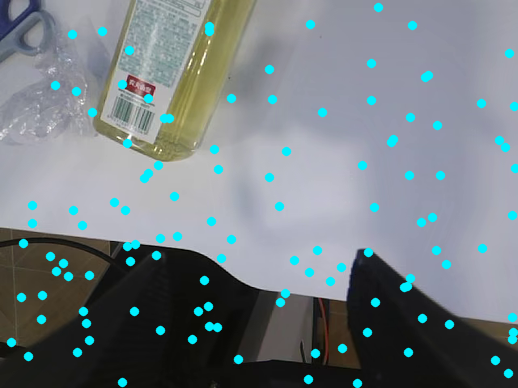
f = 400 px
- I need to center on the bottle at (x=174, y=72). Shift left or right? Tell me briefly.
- In the photo, the bottle at (x=174, y=72) is found to the left of the gripper.
